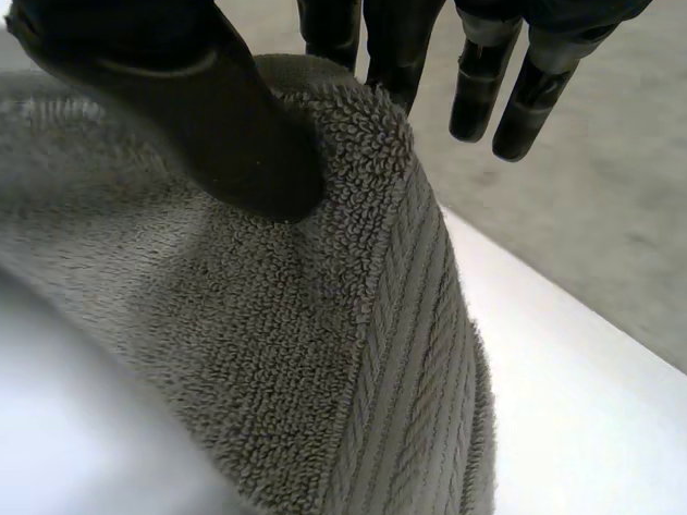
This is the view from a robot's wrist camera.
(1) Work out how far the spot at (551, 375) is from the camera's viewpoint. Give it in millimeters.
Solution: 365 mm
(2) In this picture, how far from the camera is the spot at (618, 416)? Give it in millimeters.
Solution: 358 mm
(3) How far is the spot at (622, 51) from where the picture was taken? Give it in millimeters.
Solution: 508 mm
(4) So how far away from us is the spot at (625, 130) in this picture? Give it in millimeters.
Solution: 523 mm
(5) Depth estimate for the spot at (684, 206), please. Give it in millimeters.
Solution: 510 mm
